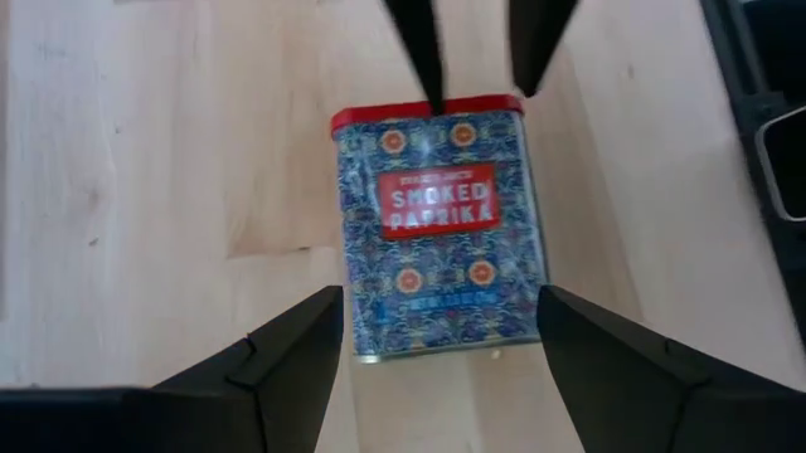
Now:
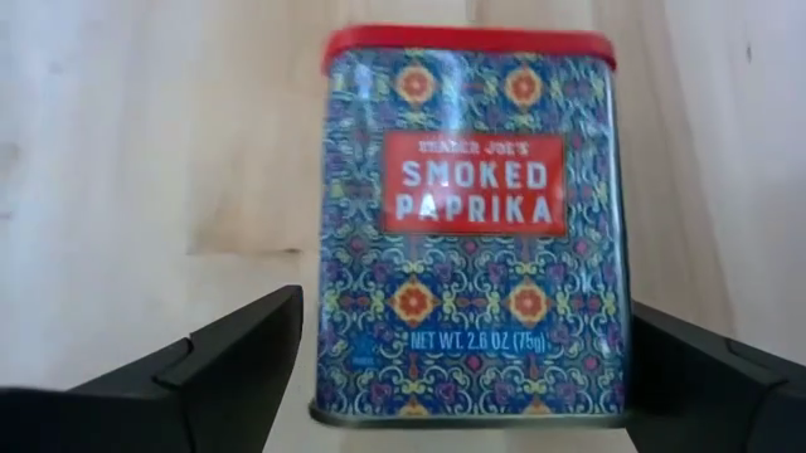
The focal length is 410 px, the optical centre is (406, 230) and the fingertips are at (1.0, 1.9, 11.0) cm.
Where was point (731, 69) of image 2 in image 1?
[618, 87]
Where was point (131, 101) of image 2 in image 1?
[176, 150]
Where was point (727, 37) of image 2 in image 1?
[614, 63]
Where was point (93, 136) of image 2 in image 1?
[151, 177]
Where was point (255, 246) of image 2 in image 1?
[276, 247]
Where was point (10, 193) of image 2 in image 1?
[95, 224]
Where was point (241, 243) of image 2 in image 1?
[265, 246]
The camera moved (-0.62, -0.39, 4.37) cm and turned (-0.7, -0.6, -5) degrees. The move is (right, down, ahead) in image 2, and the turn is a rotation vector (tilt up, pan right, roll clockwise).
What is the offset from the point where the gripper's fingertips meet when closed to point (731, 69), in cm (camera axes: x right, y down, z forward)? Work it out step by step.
Match in image 1: (618, 87)
Lens distortion: small
With the camera's turn undone = (618, 87) rotated by (0.7, 0.6, 5) degrees = (636, 100)
Disparity in x = 636 − 731 = -95 px
Pixels from centre = 636 − 406 = 230 px
Depth = (focal length × move right − pixels from centre × move ahead) ÷ disparity = (410 × (-0.62) − 230 × 4.37) ÷ (-95) = (-254.2 − 1005.1) ÷ (-95) = -1259.3 ÷ (-95) = 13.3 cm
Right of the camera ≈ 10.7 cm
Down from the camera ≈ -5.3 cm
Offset = (right, down, depth) − fingertips = (10.7, -5.3, 13.3) − (1.0, 1.9, 11.0) = (9.7, -7.2, 2.3) cm
Is that point where the fingertips would close? no
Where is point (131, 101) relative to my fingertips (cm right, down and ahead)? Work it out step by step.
Match in image 1: (176, 150)
Lens distortion: small
With the camera's turn undone = (176, 150) rotated by (0.7, 0.6, 5) degrees = (189, 126)
Disparity in x = 189 − 131 = 58 px
Pixels from centre = 189 − 406 = -217 px
Depth = (focal length × move right − pixels from centre × move ahead) ÷ disparity = (410 × (-0.62) − (-217) × 4.37) ÷ 58 = (-254.2 − (-948.29)) ÷ 58 = 694.09 ÷ 58 = 12.0 cm
Right of the camera ≈ -8.2 cm
Down from the camera ≈ -3.8 cm
Offset = (right, down, depth) − fingertips = (-8.2, -3.8, 12.0) − (1.0, 1.9, 11.0) = (-9.2, -5.7, 1.0) cm
Is that point where the fingertips would close? no
